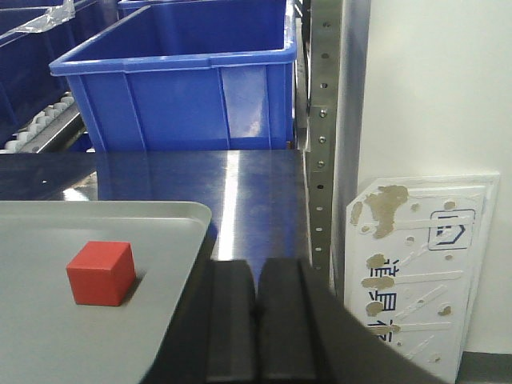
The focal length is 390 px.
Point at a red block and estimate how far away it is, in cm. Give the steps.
Position in the image: (100, 273)
Opposite edges: (67, 273), (135, 273)
Size in pixels = 135 - 67 = 68 px
Actual size: about 5.4 cm
Depth = focal length * actual size / size in pixels = 390 * 5.4 / 68 = 31.0 cm
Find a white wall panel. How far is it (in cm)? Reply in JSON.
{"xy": [416, 265], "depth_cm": 90.8}
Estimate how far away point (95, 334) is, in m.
0.296
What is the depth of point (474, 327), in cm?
101.8
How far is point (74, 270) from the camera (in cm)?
30.6
